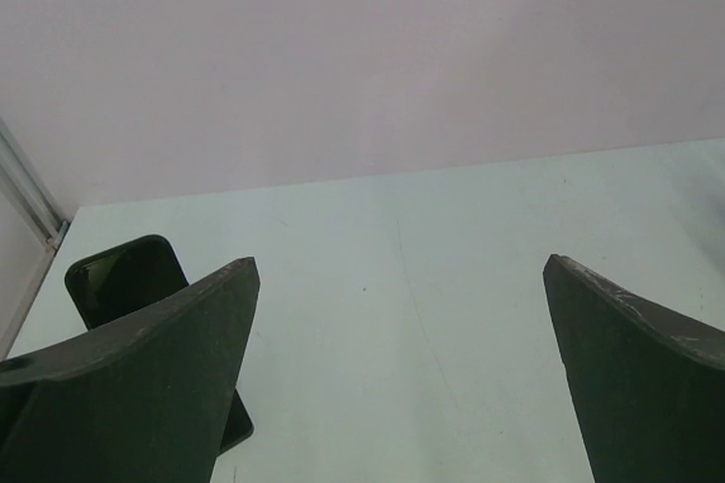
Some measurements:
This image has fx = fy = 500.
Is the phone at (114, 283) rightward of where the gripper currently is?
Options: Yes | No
No
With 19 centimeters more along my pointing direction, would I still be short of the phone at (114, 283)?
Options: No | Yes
No
